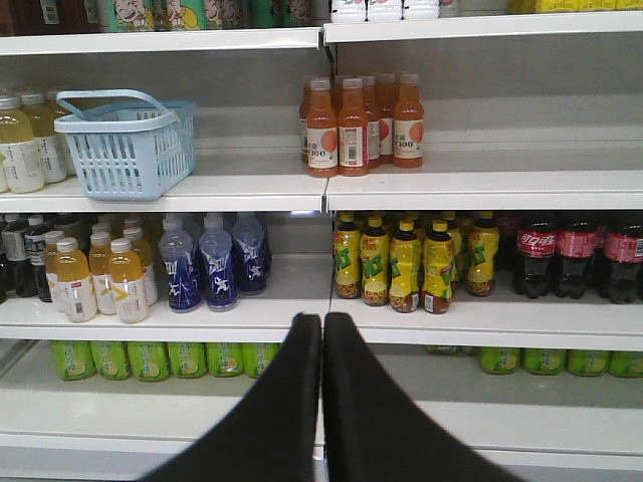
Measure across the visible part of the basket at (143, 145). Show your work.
Physical size ~ 25.8 cm
Endpoints: (68, 145), (194, 145)
Size in pixels = 194 - 68 = 126 px
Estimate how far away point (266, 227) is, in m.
1.330
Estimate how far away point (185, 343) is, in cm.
102.8
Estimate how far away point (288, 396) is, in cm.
8.1
